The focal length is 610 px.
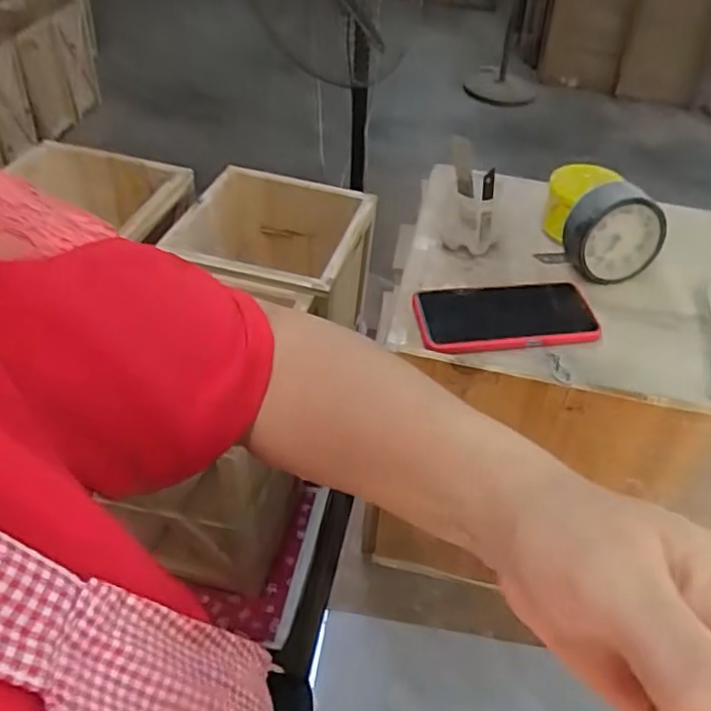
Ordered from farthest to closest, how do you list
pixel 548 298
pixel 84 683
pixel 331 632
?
1. pixel 331 632
2. pixel 548 298
3. pixel 84 683

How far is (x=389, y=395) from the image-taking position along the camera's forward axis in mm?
287

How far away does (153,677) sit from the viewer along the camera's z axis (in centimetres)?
21.7

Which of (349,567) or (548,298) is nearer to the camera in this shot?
(548,298)

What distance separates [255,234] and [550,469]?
937mm

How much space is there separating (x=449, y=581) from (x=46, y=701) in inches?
24.57

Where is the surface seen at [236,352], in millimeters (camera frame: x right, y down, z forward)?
(-56, -2, 308)

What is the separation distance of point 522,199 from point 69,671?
0.585m

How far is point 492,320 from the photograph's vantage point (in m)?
0.553

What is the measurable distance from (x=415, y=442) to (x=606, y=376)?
332 mm

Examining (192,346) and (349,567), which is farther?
(349,567)

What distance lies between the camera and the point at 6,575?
0.626 feet

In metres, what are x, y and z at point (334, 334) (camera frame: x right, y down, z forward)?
(-0.010, -0.012, 0.341)

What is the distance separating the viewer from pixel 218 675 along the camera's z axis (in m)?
0.242

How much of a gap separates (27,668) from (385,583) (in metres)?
0.621

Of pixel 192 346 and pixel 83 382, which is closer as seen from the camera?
pixel 83 382

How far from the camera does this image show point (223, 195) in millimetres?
1049

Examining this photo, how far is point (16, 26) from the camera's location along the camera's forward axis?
92.13 inches

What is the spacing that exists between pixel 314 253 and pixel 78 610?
3.038ft

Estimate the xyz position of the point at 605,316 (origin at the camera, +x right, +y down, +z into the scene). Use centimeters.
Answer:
(24.4, -3.8, 56.9)

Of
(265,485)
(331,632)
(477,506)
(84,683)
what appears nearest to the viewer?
(84,683)

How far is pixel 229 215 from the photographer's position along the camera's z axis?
1.078 meters

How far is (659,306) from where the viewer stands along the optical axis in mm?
578
